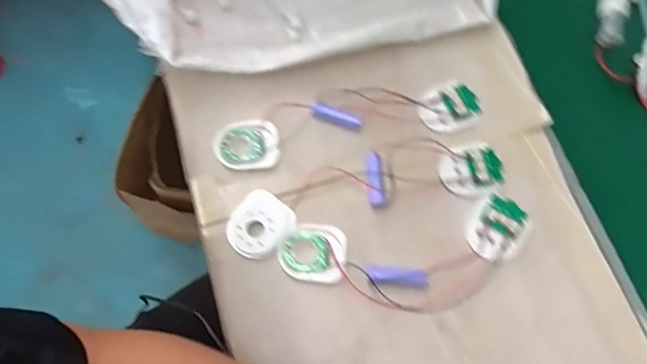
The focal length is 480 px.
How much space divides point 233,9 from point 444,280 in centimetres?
35.1

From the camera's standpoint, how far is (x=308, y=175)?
440 mm

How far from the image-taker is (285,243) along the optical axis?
0.420 metres

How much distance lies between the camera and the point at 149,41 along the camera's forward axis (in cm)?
42.7

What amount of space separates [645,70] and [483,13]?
0.168m

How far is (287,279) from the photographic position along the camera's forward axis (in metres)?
0.412

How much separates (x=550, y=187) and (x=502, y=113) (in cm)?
8.4

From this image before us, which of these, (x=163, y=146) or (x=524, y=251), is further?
(x=163, y=146)

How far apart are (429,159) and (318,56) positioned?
0.471 ft

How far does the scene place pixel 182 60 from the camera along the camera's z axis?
432mm

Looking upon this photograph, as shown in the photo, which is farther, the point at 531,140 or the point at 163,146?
the point at 163,146

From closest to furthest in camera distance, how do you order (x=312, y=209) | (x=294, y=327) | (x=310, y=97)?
(x=294, y=327)
(x=312, y=209)
(x=310, y=97)

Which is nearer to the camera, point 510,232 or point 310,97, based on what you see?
point 510,232

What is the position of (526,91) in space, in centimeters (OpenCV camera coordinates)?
(20.1, -9.0, 47.5)

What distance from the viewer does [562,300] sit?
41.2 cm

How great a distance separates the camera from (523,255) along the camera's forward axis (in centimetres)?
41.9

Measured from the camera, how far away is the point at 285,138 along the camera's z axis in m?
0.445

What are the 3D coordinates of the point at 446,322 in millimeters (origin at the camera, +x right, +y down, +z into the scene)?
(103, 118, 403)

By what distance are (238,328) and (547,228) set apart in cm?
28.2

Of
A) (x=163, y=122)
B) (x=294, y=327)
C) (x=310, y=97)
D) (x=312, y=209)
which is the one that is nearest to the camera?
(x=294, y=327)

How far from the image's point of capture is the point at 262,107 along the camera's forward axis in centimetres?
46.8

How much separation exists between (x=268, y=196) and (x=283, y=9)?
0.218 metres

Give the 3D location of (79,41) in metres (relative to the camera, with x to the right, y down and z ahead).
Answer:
(-0.771, -0.445, 1.518)
